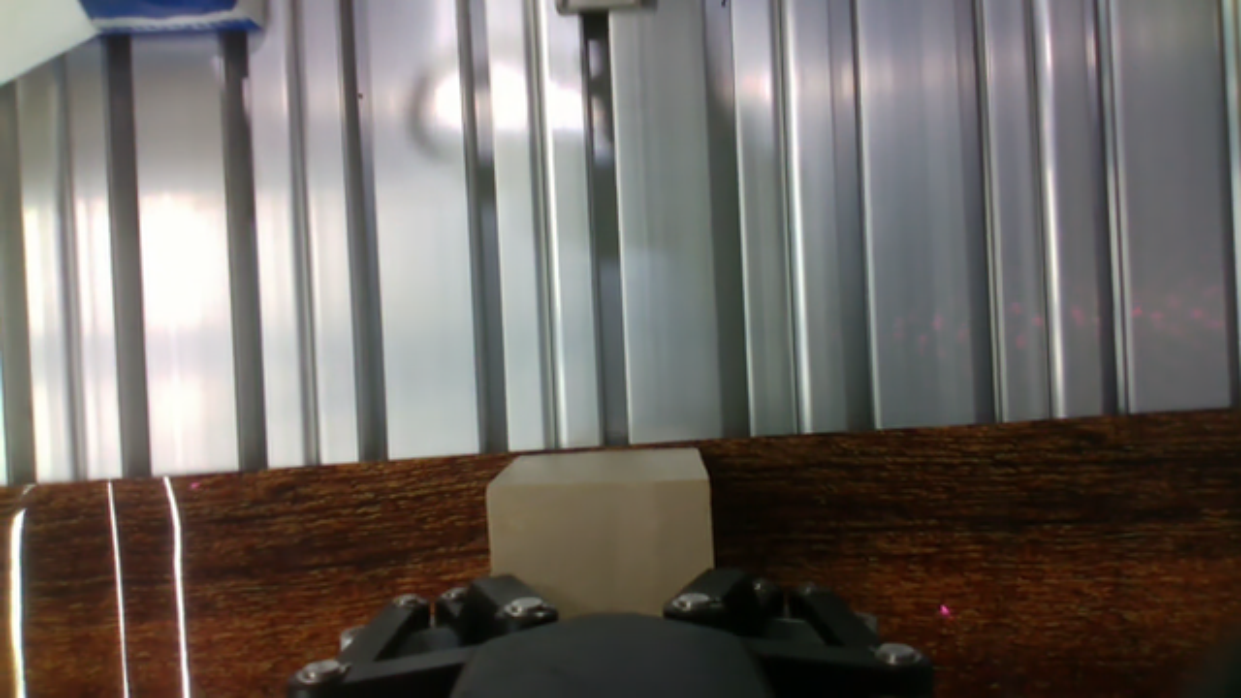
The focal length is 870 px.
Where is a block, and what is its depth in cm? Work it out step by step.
Position in the image: (596, 514)
Opposite edges: (488, 538), (711, 529)
Apparent span = sqrt((711 - 488)**2 + (538 - 529)**2) = 223 px
Actual span ~ 4.8 cm
Depth = focal length * actual span / apparent span = 870 * 4.8 / 223 = 18.7 cm
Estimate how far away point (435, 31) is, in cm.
28.9
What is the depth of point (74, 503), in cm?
29.1
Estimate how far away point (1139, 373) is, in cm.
28.0
